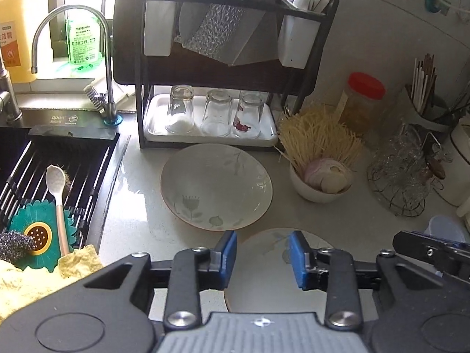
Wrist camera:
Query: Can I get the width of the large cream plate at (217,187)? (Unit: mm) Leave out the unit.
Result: 183
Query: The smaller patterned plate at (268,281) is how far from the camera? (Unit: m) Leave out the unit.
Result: 0.370
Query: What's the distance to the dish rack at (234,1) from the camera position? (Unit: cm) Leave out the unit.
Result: 33.2
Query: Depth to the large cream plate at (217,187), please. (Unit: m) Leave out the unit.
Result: 0.475
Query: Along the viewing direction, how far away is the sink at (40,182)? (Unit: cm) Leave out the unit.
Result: 45.8
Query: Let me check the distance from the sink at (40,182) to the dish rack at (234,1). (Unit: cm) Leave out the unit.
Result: 53.6
